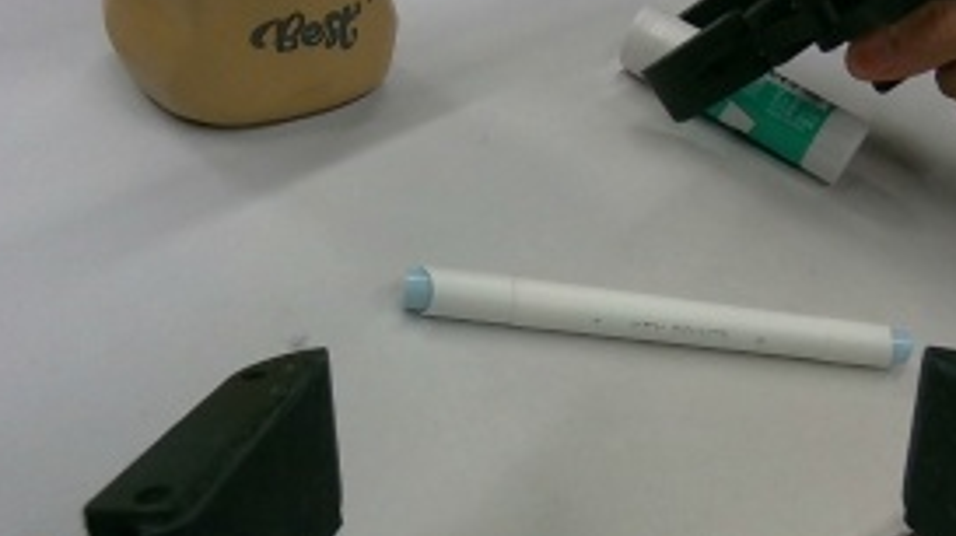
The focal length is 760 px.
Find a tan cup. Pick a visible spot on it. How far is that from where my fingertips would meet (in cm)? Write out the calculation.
Where the fingertips would meet: pixel (632, 380), depth ≈ 11.2 cm
Tan cup: pixel (250, 22), depth ≈ 20.2 cm
Ahead = object depth - fingertip depth = 20.2 - 11.2 = 9.0 cm
Right of the fingertips ≈ -9.4 cm
Down from the fingertips ≈ -9.0 cm
Distance = √(ahead² + right² + down²) = √(9.0² + (-9.4)² + (-9.0)²) = 15.8 cm
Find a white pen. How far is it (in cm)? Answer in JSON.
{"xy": [474, 296], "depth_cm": 19.3}
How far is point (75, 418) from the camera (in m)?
0.157
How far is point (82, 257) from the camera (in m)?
0.185
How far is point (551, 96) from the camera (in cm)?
28.2
